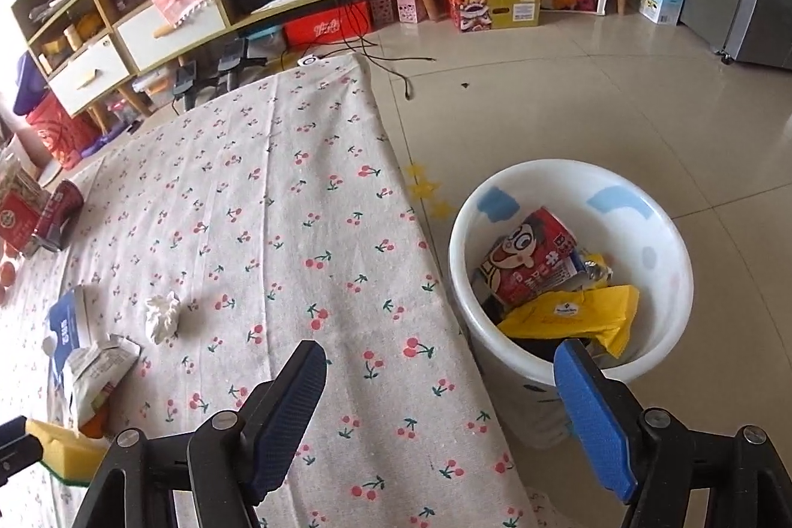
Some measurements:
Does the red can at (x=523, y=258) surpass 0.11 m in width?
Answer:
no
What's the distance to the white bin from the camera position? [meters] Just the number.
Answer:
0.313
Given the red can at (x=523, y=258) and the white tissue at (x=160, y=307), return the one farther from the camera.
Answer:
red can
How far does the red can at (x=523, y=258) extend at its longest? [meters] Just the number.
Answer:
0.084
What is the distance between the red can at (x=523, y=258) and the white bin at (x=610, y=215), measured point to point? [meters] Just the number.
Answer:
0.094
